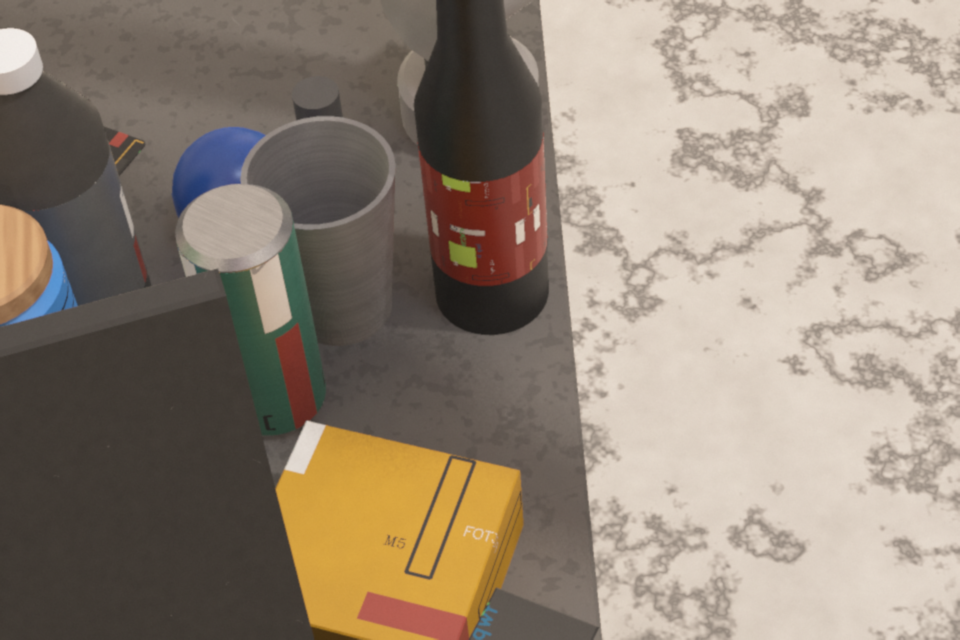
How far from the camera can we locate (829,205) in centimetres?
196.9

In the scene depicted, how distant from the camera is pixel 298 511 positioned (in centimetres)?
81.6

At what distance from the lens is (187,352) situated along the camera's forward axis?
1.262ft

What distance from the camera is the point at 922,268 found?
75.04 inches

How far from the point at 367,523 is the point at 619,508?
0.952 metres

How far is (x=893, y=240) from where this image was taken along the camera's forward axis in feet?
6.340

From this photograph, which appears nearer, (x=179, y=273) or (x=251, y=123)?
(x=179, y=273)

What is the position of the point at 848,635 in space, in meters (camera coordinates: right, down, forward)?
(0.334, 0.286, 1.641)

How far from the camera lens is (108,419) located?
0.393m

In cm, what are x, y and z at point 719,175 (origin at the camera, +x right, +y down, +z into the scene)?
(26.5, -16.0, 200.5)

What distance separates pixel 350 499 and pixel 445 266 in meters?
0.144

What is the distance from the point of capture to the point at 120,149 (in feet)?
3.389

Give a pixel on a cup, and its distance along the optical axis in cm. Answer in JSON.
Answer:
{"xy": [328, 190], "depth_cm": 92.5}

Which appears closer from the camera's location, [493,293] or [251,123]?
[493,293]

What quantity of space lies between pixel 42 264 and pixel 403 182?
251 millimetres

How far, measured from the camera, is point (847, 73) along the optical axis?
2.095 meters

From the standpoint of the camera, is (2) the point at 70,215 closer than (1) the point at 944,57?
Yes

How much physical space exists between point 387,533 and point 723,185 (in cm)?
125.3
